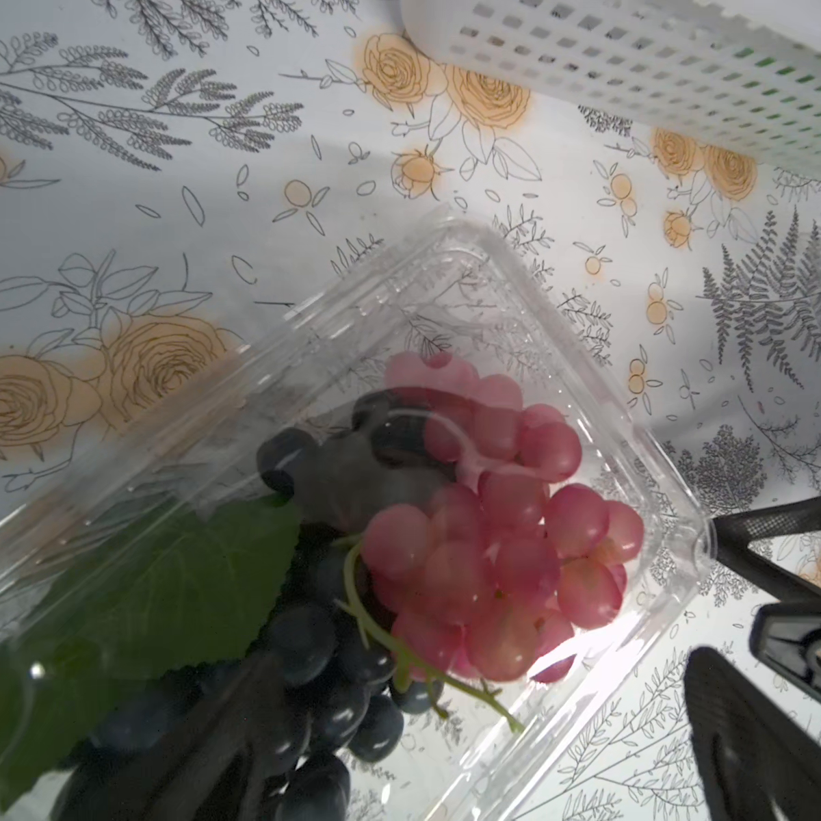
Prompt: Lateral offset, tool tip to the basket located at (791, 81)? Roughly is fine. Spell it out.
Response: eleven centimetres to the right

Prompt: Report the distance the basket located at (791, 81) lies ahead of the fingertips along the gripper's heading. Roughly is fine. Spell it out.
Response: fourteen centimetres

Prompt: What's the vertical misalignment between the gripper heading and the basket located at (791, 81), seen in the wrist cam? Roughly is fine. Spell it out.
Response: eleven centimetres up

